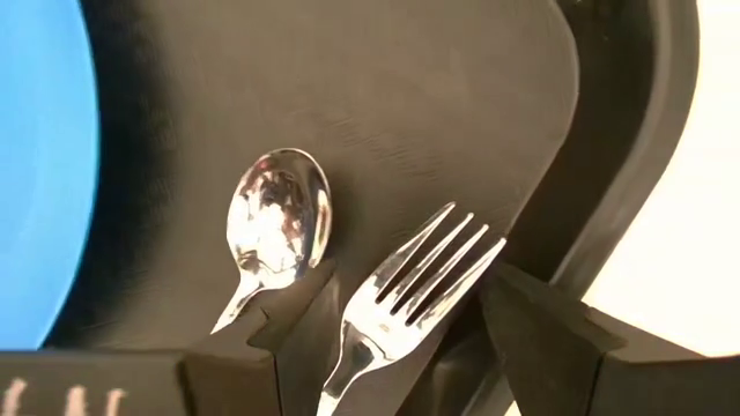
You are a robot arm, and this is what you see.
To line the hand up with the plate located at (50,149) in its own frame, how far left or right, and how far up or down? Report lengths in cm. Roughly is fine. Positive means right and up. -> [-13, 3]
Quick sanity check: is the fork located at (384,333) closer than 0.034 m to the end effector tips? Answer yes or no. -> Yes.
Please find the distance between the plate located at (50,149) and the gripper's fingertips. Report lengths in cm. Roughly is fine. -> 14
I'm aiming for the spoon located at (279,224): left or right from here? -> left
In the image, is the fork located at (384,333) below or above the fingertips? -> Below.
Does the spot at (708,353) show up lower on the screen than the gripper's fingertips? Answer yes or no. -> Yes.
